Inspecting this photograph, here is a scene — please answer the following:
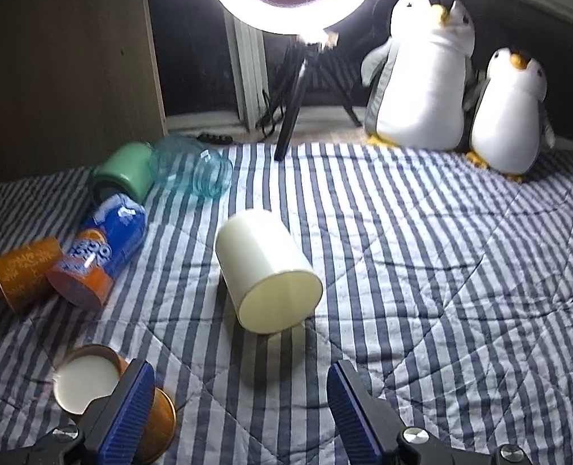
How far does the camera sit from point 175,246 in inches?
15.78

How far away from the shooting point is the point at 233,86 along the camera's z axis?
65.9cm

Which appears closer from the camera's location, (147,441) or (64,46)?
(147,441)

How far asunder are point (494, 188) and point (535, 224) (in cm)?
9.1

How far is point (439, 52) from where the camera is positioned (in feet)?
1.55

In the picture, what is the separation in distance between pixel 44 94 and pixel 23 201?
0.21 m

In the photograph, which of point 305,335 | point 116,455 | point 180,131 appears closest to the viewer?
point 116,455

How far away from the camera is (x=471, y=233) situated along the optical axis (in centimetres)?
40.2

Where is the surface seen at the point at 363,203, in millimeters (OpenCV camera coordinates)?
(101, -39, 452)

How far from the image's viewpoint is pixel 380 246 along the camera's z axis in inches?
15.36

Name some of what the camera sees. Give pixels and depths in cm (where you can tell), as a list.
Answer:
- orange cup (26, 271): 30.9 cm
- cream cup (266, 274): 27.0 cm
- blue-orange can (100, 257): 32.1 cm
- clear bottle (190, 172)
- green cup (122, 172): 42.5 cm

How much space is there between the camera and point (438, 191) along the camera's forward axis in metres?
0.47

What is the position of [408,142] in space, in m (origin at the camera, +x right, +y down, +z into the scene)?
(0.212, -0.158, 0.564)

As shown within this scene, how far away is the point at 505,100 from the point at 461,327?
1.278 ft

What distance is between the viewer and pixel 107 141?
1.833 feet

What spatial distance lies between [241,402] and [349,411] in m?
0.19

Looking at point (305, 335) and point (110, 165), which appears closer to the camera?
point (305, 335)

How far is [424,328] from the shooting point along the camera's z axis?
0.31 meters
